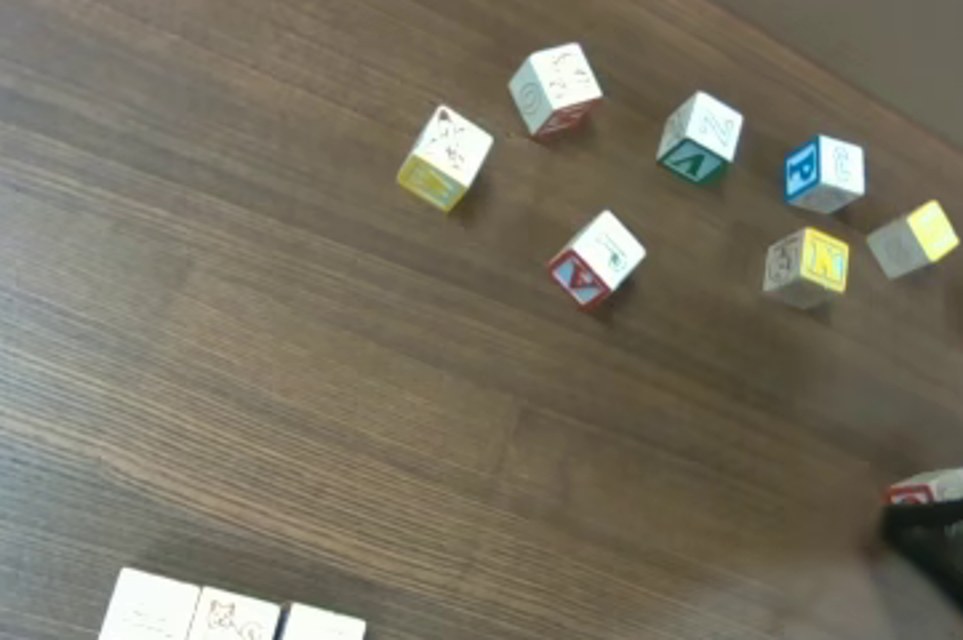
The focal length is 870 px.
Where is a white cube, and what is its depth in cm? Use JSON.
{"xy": [553, 84], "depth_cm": 41.8}
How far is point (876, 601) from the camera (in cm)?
46.3
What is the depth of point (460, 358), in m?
0.406
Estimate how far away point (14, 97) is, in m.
0.360
